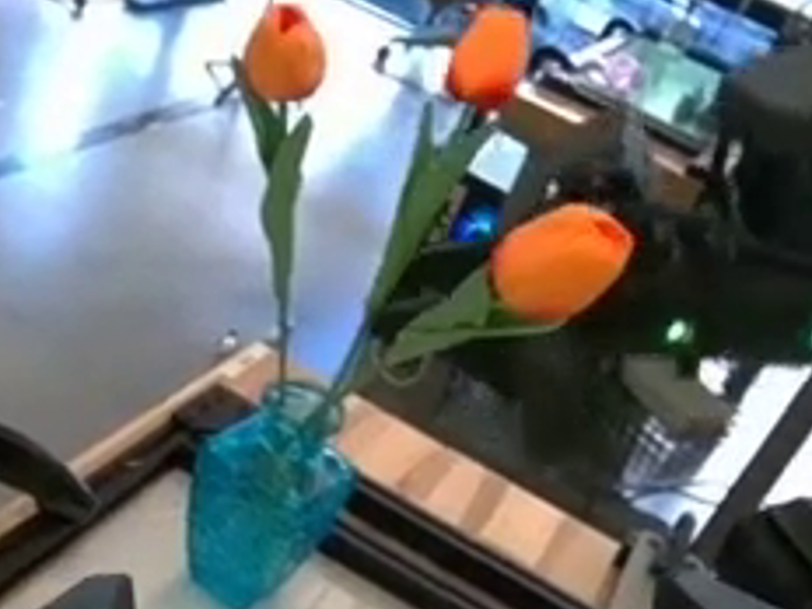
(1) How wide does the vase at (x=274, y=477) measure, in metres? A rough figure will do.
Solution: About 0.11 metres
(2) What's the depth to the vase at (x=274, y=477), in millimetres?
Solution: About 582 millimetres
